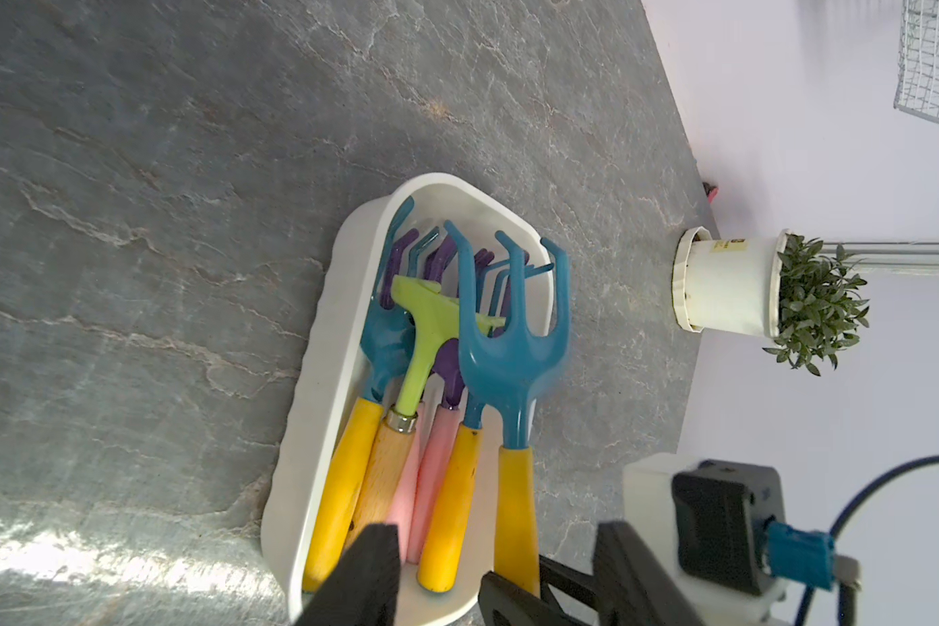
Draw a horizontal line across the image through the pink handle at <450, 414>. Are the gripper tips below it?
Yes.
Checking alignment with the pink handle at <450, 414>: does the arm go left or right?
Left.
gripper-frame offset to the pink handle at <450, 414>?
1.0 inches to the left; 4.8 inches down; 7.0 inches forward.
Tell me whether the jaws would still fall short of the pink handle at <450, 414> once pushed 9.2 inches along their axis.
No.
